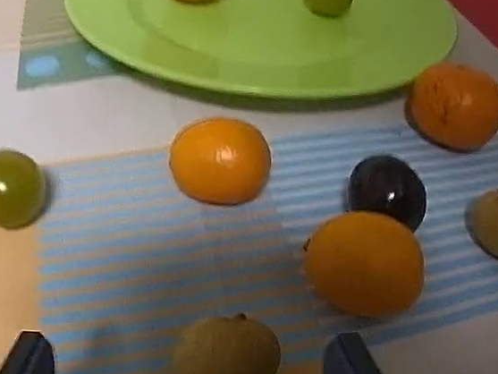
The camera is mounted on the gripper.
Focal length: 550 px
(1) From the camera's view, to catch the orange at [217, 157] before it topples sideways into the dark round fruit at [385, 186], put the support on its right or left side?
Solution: right
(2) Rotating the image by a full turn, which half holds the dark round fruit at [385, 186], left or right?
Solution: right
